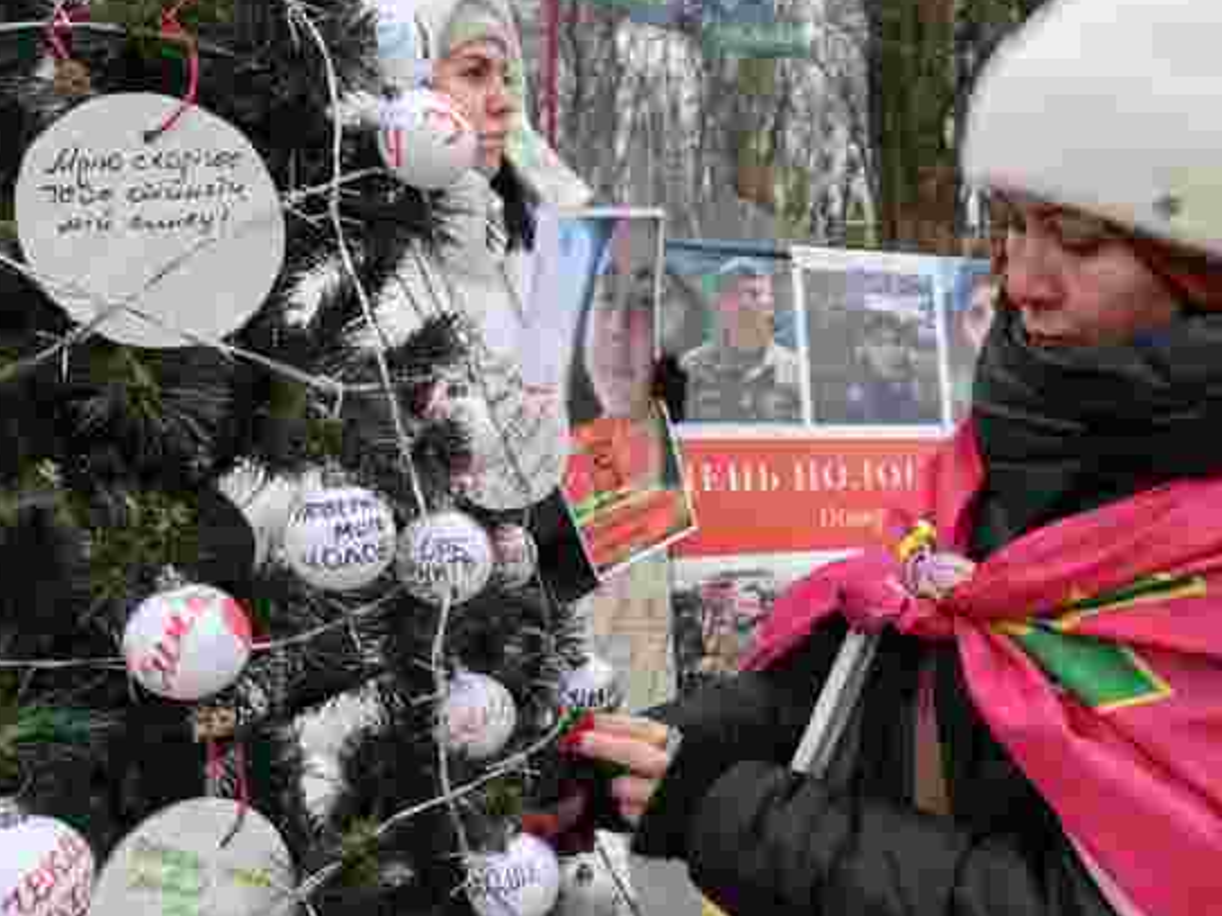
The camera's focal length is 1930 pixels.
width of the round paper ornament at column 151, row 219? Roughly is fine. The real-world width of the round paper ornament at column 151, row 219 is close to 148 millimeters.
